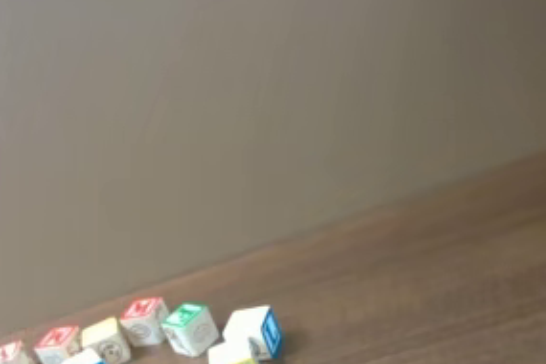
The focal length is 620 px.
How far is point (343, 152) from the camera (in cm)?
61.4
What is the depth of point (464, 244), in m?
0.52
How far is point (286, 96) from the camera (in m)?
0.59
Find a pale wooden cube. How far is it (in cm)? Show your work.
Location: (56, 347)
Opposite edges: (42, 363), (78, 327)
Apparent span = √((78 − 42)² + (363 − 327)²) = 51 px
True span ≈ 4.1 cm
Depth = focal length × true span ÷ apparent span = 620 × 4.1 ÷ 51 = 49.8 cm
